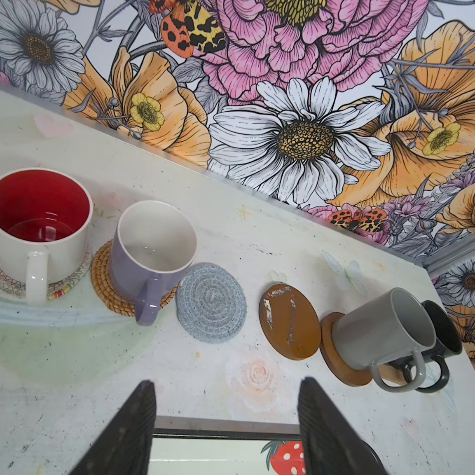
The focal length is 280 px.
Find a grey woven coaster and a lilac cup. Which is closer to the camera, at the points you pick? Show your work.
Grey woven coaster: at (210, 295), depth: about 38.7 cm
Lilac cup: at (155, 223), depth: about 33.8 cm
Compare the depths: 33.8 < 38.7
Closer: lilac cup
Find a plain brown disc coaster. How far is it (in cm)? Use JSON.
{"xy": [286, 314], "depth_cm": 42.7}
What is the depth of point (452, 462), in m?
0.442
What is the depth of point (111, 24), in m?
0.394
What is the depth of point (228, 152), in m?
0.546
